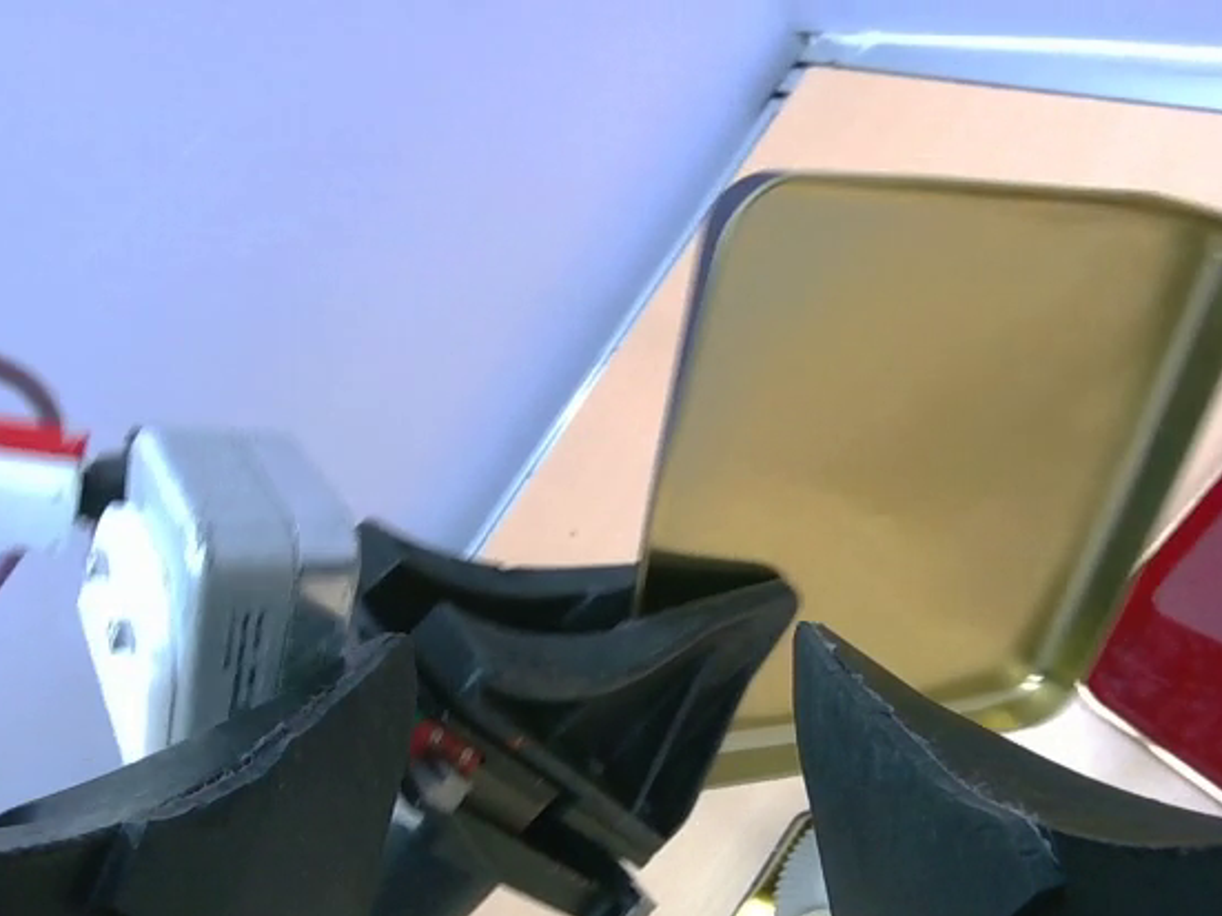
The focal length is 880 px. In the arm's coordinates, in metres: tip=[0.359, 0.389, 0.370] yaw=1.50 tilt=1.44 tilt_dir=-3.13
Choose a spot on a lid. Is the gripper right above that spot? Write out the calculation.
Lid: at (945, 382)
Going straight down, the gripper lands at: (1041, 896)
Error right in the picture ≈ 0.051 m (as if seen from straight overhead; perspective puts the point's pixel left of the landing spot)
Error up in the picture ≈ 0.094 m
Picture right, in the arm's axes = (cos(yaw), sin(yaw)) = (cos(1.50), sin(1.50)) = (0.071, 0.997)
Picture up, in the arm's axes = (-sin(yaw), cos(yaw)) = (-0.997, 0.071)
Move = error right × picture right + error up × picture up = 0.051 × (0.071, 0.997) + 0.094 × (-0.997, 0.071) = (-0.090, 0.058) m
Target = tip + move = (0.359, 0.389) + (-0.090, 0.058) = (0.269, 0.447) m
Distance to move = √((-0.090)² + 0.058²) = 0.107 m
Lined up (within 0.02 m)? 0.107 ≥ 0.02, so no
